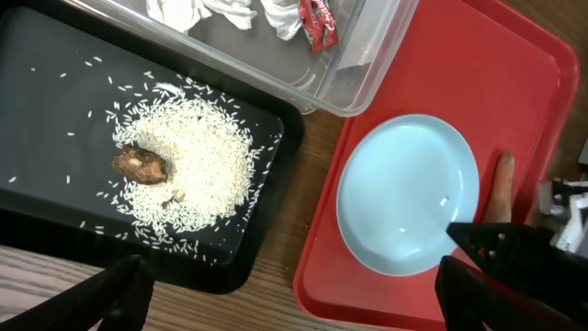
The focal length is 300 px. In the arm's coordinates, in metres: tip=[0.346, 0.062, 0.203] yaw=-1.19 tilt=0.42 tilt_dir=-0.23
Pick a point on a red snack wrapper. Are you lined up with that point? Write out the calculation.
Red snack wrapper: at (315, 27)
Going straight down, the gripper lands at: (240, 176)
Error right in the image ~ 0.063 m
Error up in the image ~ 0.136 m
Image right, in the arm's axes = (cos(yaw), sin(yaw)) = (cos(-1.19), sin(-1.19)) = (0.372, -0.928)
Image up, in the arm's axes = (-sin(yaw), cos(yaw)) = (0.928, 0.372)
Move = error right * image right + error up * image up = 0.063 * (0.372, -0.928) + 0.136 * (0.928, 0.372) = (0.150, -0.008) m
New position = tip + move = (0.346, 0.062) + (0.150, -0.008) = (0.496, 0.054) m
Length of the move = sqrt(0.150**2 + (-0.008)**2) = 0.150 m
Lined up (within 0.02 m)? 0.150 >= 0.02, so no
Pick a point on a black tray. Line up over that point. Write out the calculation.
Black tray: at (48, 101)
Going straight down, the gripper lands at: (240, 176)
Error right in the image ~ -0.159 m
Error up in the image ~ 0.068 m
Image right, in the arm's axes = (cos(yaw), sin(yaw)) = (cos(-1.19), sin(-1.19)) = (0.372, -0.928)
Image up, in the arm's axes = (-sin(yaw), cos(yaw)) = (0.928, 0.372)
Move = error right * image right + error up * image up = -0.159 * (0.372, -0.928) + 0.068 * (0.928, 0.372) = (0.004, 0.173) m
New position = tip + move = (0.346, 0.062) + (0.004, 0.173) = (0.350, 0.235) m
Length of the move = sqrt(0.004**2 + 0.173**2) = 0.173 m
Lined up before moving (within 0.02 m)? 0.173 >= 0.02, so no
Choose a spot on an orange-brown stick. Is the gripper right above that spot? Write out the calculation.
Orange-brown stick: at (499, 206)
Going straight down, the gripper lands at: (240, 176)
Error right in the image ~ 0.318 m
Error up in the image ~ -0.044 m
Image right, in the arm's axes = (cos(yaw), sin(yaw)) = (cos(-1.19), sin(-1.19)) = (0.372, -0.928)
Image up, in the arm's axes = (-sin(yaw), cos(yaw)) = (0.928, 0.372)
Move = error right * image right + error up * image up = 0.318 * (0.372, -0.928) + (-0.044) * (0.928, 0.372) = (0.077, -0.311) m
New position = tip + move = (0.346, 0.062) + (0.077, -0.311) = (0.423, -0.249) m
Length of the move = sqrt(0.077**2 + (-0.311)**2) = 0.320 m
Lined up (within 0.02 m)? 0.320 >= 0.02, so no
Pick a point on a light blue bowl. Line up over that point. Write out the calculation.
Light blue bowl: at (409, 184)
Going straight down, the gripper lands at: (240, 176)
Error right in the image ~ 0.198 m
Error up in the image ~ -0.015 m
Image right, in the arm's axes = (cos(yaw), sin(yaw)) = (cos(-1.19), sin(-1.19)) = (0.372, -0.928)
Image up, in the arm's axes = (-sin(yaw), cos(yaw)) = (0.928, 0.372)
Move = error right * image right + error up * image up = 0.198 * (0.372, -0.928) + (-0.015) * (0.928, 0.372) = (0.060, -0.189) m
New position = tip + move = (0.346, 0.062) + (0.060, -0.189) = (0.406, -0.127) m
Length of the move = sqrt(0.060**2 + (-0.189)**2) = 0.198 m
Lined up before moving (within 0.02 m)? 0.198 >= 0.02, so no
